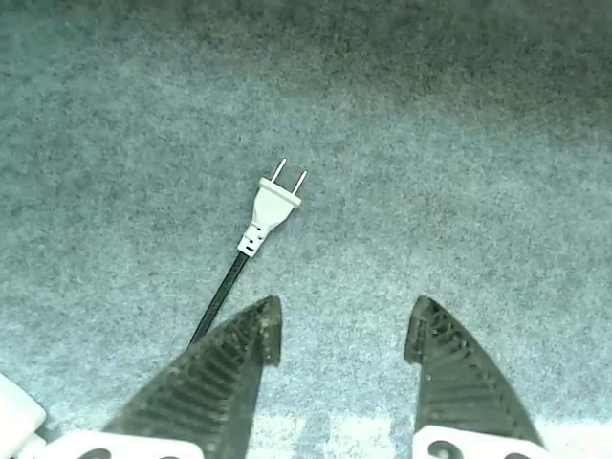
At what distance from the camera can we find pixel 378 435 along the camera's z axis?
0.230 metres

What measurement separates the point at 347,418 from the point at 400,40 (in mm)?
218

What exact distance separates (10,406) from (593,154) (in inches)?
13.73

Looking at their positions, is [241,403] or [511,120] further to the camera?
[511,120]

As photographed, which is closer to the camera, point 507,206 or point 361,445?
point 361,445

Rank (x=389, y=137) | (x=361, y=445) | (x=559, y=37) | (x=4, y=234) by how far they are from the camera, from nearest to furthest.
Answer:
(x=4, y=234) < (x=361, y=445) < (x=389, y=137) < (x=559, y=37)

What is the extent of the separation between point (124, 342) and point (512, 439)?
0.602 ft

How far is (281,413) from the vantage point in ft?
0.723

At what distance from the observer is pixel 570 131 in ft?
0.922

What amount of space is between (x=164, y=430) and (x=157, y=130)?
175mm

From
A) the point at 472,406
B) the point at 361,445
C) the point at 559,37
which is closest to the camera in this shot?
the point at 472,406

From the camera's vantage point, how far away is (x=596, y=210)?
0.915 feet

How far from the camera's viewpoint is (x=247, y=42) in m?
0.237

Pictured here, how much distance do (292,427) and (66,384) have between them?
0.109m

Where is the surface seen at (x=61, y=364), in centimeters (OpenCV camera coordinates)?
(-11.8, 6.3, 20.1)

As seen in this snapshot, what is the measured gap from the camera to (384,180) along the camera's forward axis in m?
0.247

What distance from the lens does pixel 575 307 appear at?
26.7 centimetres

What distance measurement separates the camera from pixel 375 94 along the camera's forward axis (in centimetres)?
25.2

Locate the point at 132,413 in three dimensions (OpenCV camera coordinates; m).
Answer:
(-0.035, 0.034, 0.081)

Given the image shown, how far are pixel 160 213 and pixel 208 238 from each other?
0.027 metres

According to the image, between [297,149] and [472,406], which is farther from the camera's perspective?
[297,149]

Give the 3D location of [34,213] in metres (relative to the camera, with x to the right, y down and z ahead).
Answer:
(-0.133, -0.008, 0.205)

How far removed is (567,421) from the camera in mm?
257
